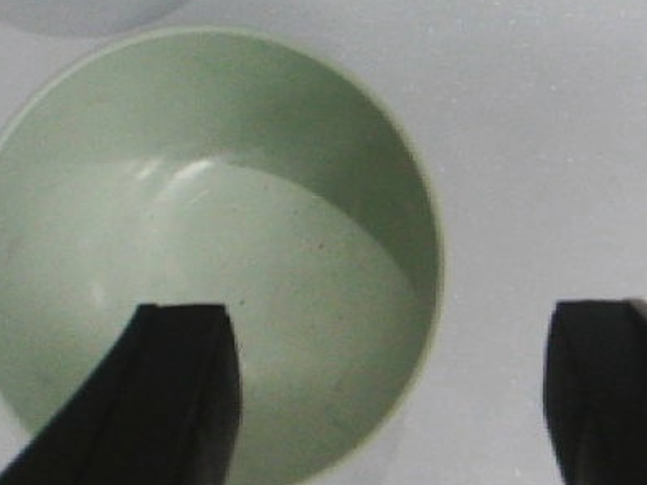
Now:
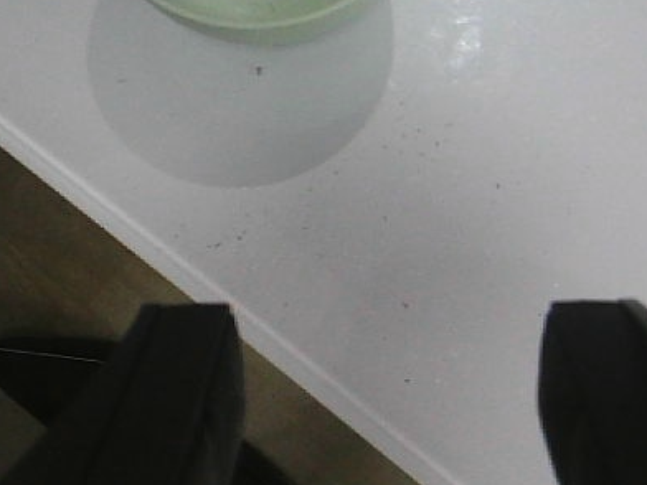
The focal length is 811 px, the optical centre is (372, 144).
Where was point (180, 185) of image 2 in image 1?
out of view
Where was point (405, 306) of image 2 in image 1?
out of view
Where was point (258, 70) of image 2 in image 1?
hidden
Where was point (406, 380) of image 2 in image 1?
out of view
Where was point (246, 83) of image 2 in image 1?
hidden
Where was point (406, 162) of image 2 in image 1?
out of view
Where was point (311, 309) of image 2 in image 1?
out of view
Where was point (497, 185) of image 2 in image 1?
out of view
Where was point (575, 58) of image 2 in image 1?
out of view
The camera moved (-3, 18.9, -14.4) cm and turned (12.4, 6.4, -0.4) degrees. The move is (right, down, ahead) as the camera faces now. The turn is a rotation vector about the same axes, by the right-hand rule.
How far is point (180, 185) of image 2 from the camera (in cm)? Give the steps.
In image 1: out of view, so can't triangulate
Depth: about 36.0 cm
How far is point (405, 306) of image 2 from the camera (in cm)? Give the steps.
In image 1: out of view, so can't triangulate
Depth: about 34.6 cm
